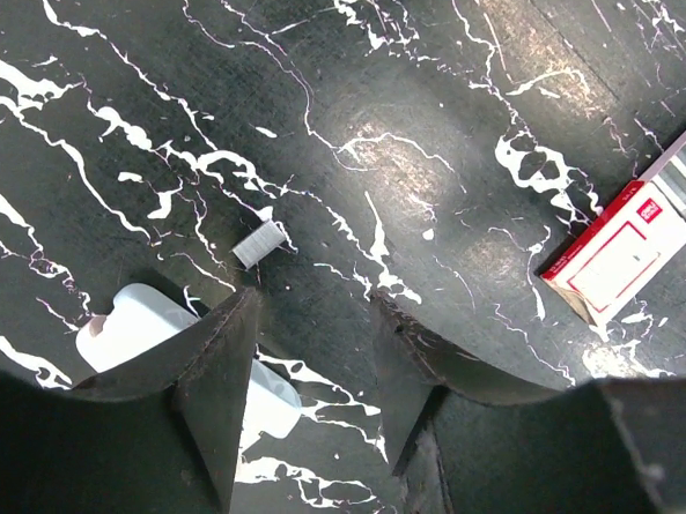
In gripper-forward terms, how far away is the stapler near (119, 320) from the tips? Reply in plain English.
The stapler near (119, 320): 2.0 centimeters.
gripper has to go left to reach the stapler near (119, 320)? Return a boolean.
true
